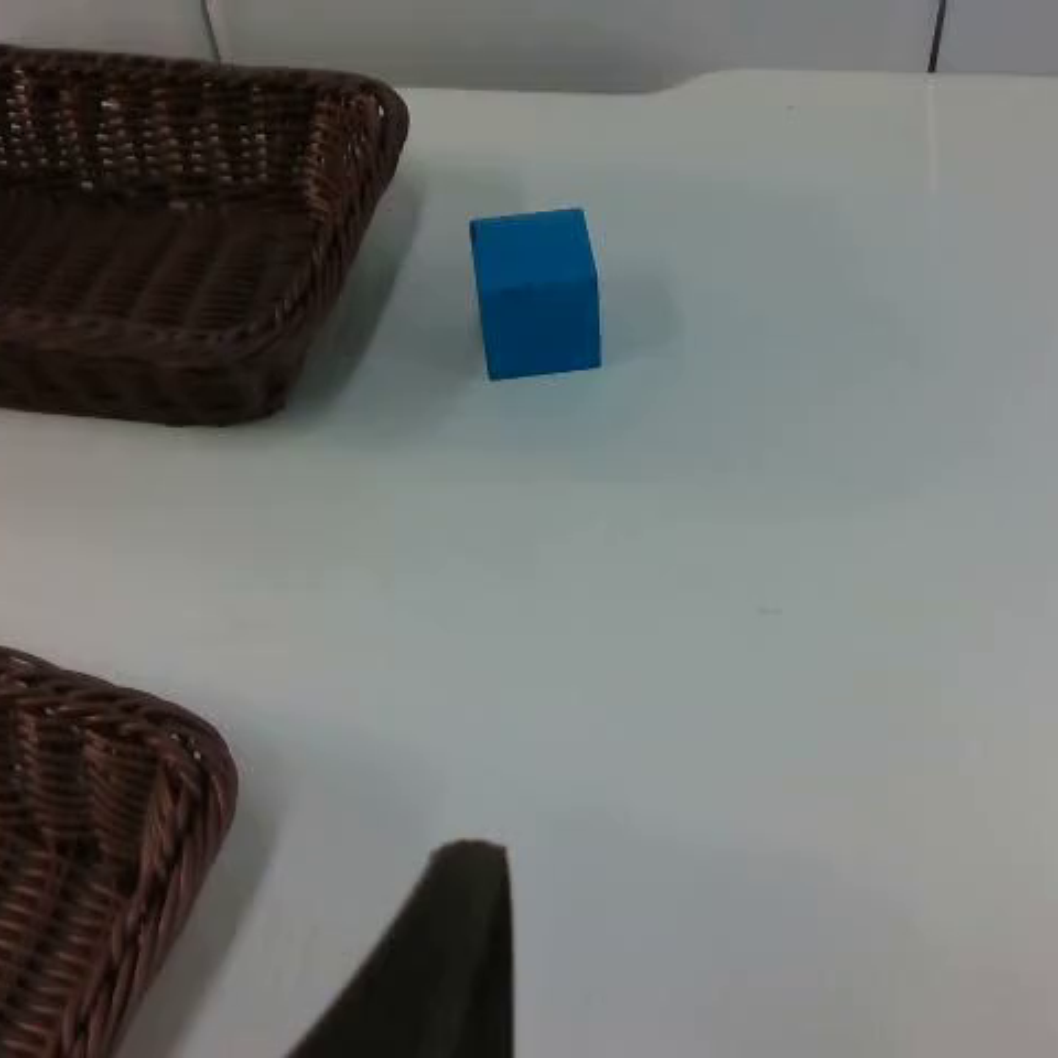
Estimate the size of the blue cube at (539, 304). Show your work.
True size ≈ 6.7 cm
Edge pixels: (528, 215), (548, 372)
Size in the image = √((548 - 528)² + (372 - 215)²) = 158 px
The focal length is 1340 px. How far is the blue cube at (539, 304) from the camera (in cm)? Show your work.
Depth = focal length × true size / size in the image = 1340 × 6.7 / 158 = 56.8 cm
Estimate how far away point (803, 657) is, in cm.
47.8
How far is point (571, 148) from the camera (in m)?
0.693
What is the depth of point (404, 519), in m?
0.531
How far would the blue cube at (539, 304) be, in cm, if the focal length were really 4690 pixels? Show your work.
Depth = focal length × true size / size in the image = 4690 × 6.7 / 158 = 198.9 cm
